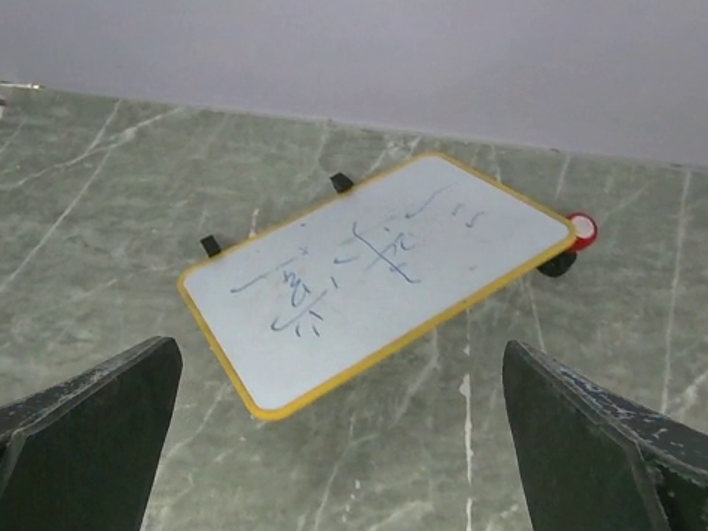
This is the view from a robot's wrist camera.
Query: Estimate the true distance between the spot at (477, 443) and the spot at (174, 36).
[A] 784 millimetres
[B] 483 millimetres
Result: B
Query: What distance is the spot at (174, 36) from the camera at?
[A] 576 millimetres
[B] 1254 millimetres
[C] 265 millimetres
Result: A
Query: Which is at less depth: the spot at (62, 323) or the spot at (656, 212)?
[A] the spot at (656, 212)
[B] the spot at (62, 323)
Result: B
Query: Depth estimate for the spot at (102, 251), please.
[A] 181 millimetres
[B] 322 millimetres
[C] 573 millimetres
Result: C
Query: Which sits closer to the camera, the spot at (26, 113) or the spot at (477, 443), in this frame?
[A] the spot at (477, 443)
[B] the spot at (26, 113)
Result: A
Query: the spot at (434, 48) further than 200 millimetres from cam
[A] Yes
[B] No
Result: A
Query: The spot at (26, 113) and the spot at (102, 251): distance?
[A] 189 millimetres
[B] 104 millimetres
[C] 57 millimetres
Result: A
